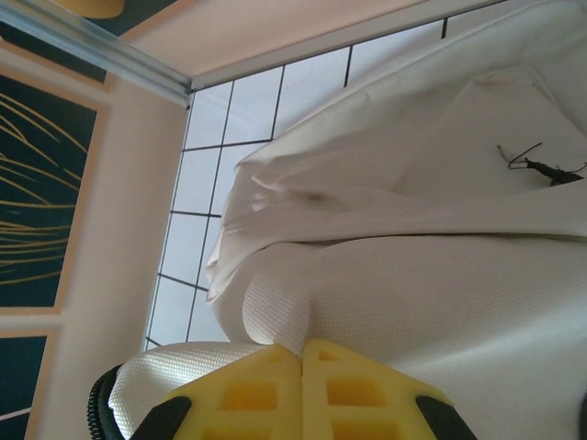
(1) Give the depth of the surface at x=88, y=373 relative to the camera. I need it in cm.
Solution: Its depth is about 56.6 cm.
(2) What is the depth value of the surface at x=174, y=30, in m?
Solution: About 0.493 m.
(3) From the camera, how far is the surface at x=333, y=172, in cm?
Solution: 33.0 cm or so.
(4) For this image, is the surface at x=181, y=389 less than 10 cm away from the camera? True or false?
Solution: True.
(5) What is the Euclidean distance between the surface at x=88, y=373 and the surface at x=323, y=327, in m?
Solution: Just about 0.614 m.
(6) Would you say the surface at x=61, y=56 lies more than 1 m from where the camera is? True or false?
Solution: False.
